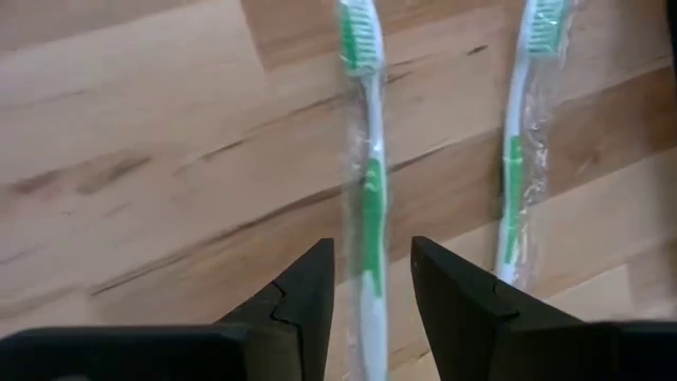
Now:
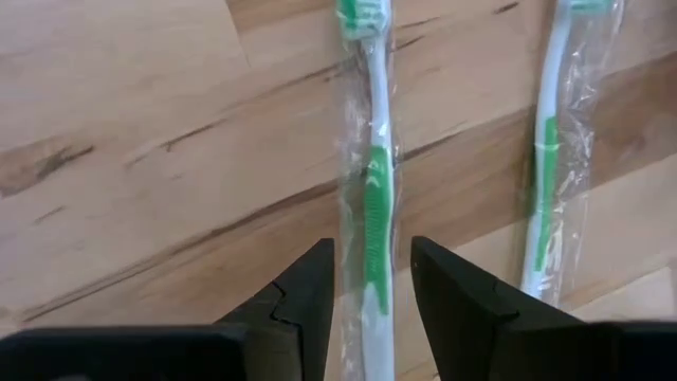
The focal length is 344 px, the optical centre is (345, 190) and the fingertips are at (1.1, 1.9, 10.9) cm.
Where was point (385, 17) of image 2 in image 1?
[380, 59]
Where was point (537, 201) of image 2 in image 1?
[506, 205]
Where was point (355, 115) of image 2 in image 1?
[355, 134]
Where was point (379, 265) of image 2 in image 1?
[374, 256]
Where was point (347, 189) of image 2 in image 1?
[348, 194]
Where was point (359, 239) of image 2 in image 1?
[358, 234]
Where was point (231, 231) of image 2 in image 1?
[254, 226]
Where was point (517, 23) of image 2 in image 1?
[486, 63]
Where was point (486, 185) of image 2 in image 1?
[463, 192]
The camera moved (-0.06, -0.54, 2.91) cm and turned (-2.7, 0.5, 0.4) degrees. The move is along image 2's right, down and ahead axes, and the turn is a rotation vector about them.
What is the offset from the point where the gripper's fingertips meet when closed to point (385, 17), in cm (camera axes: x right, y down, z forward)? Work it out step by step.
Match in image 1: (380, 59)
Lens distortion: small
With the camera's turn undone = (380, 59) rotated by (2.7, -0.5, -0.4) degrees = (377, 40)
Parallax in y = 40 - 17 = 23 px
Pixels from centre = 40 - 190 = -150 px
Depth = (focal length * move down - pixels from centre * move ahead) / parallax = (344 * (-0.54) - (-150) * 2.91) / 23 = (-185.76 - (-436.5)) / 23 = 250.74 / 23 = 10.9 cm
Right of the camera = (x - centre x) * depth / focal length = (385 - 345) * 10.9 / 344 = 1.3 cm
Down from the camera = (y - centre y) * depth / focal length = (17 - 190) * 10.9 / 344 = -5.5 cm
From the fingertips = (right, down, depth) - fingertips = (1.3, -5.5, 10.9) - (1.1, 1.9, 10.9) = (0.2, -7.4, 0.0) cm
Between the fingers? no
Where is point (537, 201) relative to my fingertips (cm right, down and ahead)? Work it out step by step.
Match in image 1: (506, 205)
Lens distortion: small
With the camera's turn undone = (506, 205) rotated by (2.7, -0.5, -0.4) degrees = (502, 188)
Parallax in x = 502 - 537 = -35 px
Pixels from centre = 502 - 345 = 157 px
Depth = (focal length * move right - pixels from centre * move ahead) / parallax = (344 * (-0.06) - 157 * 2.91) / (-35) = (-20.64 - 456.87) / (-35) = -477.51 / (-35) = 13.6 cm
Right of the camera = (x - centre x) * depth / focal length = (537 - 345) * 13.6 / 344 = 7.6 cm
Down from the camera = (y - centre y) * depth / focal length = (201 - 190) * 13.6 / 344 = 0.4 cm
From the fingertips = (right, down, depth) - fingertips = (7.6, 0.4, 13.6) - (1.1, 1.9, 10.9) = (6.5, -1.5, 2.7) cm
Between the fingers? no
